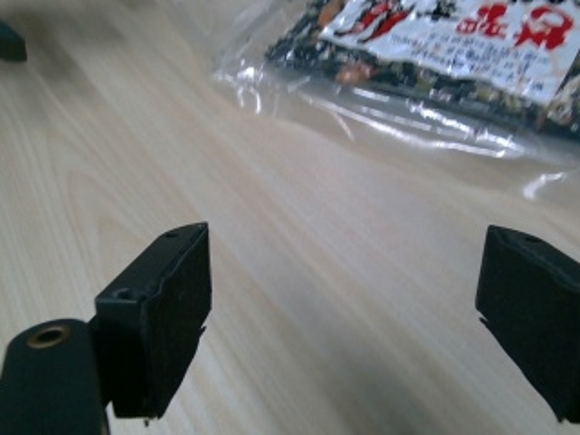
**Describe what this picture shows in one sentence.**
Two black gripper jaws are seen over a light wood-grain surface, with a clear plastic bag of dark, mixed contents and a white label with red and black markings near the top right.

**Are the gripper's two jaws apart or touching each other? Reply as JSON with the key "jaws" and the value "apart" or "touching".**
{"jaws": "apart"}

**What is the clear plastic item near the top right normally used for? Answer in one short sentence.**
It is normally used for holding and protecting its contents.

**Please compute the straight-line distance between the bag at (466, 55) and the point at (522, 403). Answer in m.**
0.148

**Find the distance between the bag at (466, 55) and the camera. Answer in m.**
0.180

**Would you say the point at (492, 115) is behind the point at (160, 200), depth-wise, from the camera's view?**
no

